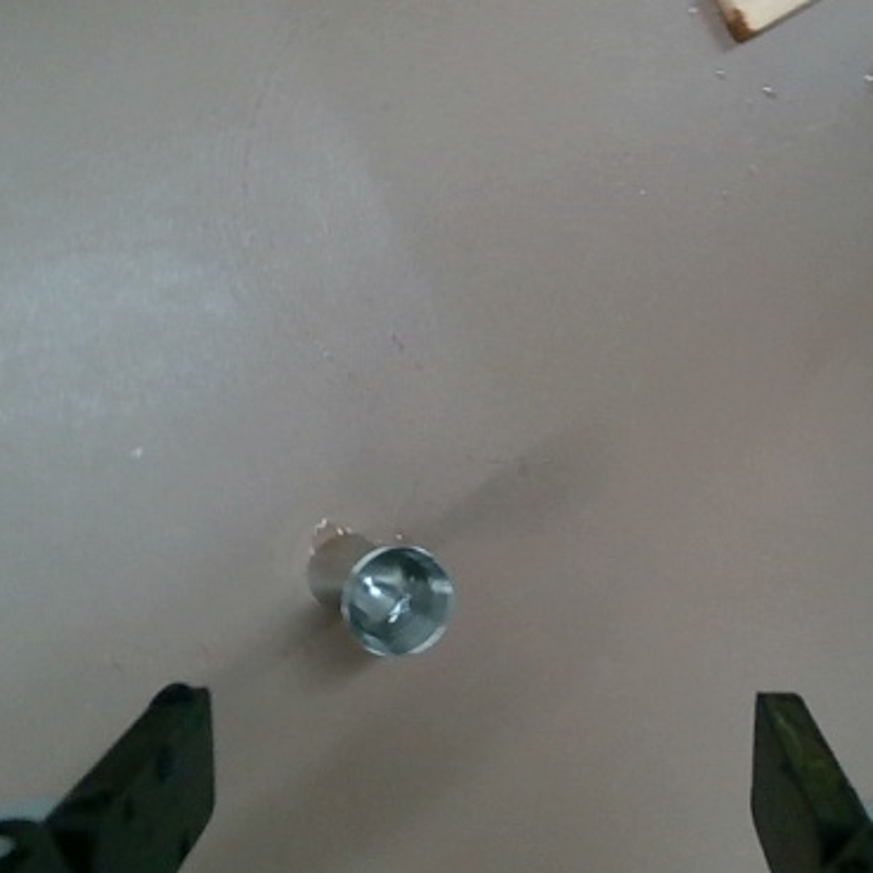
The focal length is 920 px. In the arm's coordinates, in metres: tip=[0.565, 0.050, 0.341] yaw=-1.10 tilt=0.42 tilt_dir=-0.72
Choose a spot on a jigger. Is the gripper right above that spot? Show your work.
Jigger: at (398, 597)
Spot straight below the gripper: (274, 520)
Offset right in the image ≈ 0.044 m
Offset up in the image ≈ -0.028 m
Image right, in the arm's axes = (cos(yaw), sin(yaw)) = (cos(-1.10), sin(-1.10)) = (0.454, -0.891)
Image up, in the arm's axes = (-sin(yaw), cos(yaw)) = (0.891, 0.454)
Move = offset right × image right + offset up × image up = 0.044 × (0.454, -0.891) + (-0.028) × (0.891, 0.454) = (-0.005, -0.052) m
Target = tip + move = (0.565, 0.050) + (-0.005, -0.052) = (0.560, -0.002) m
Distance to move = √((-0.005)² + (-0.052)²) = 0.052 m
Lined up (within 0.02 m)? 0.052 ≥ 0.02, so no
